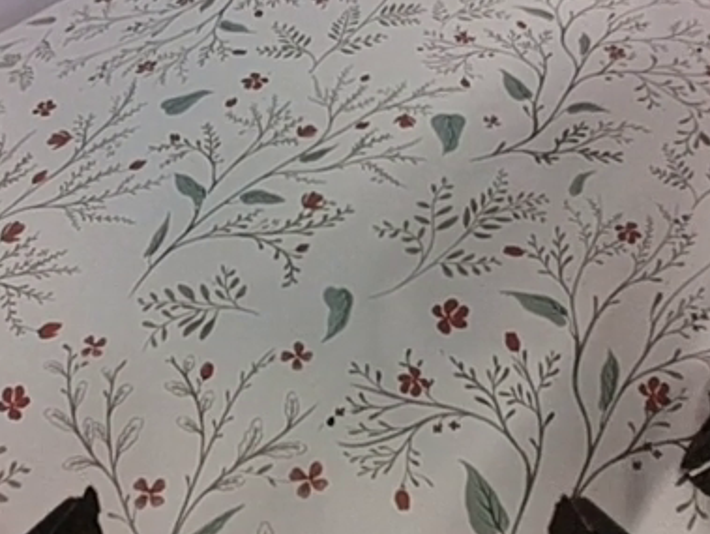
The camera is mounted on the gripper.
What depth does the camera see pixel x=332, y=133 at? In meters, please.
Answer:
Maybe 0.348 meters.
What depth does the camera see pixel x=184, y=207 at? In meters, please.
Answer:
Maybe 0.318 meters.
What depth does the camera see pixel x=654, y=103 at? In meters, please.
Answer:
Maybe 0.360 meters.
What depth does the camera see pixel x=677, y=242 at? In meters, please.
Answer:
Maybe 0.295 meters.
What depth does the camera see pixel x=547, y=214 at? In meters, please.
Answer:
Maybe 0.309 meters.
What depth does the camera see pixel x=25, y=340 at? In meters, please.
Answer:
Maybe 0.272 meters.
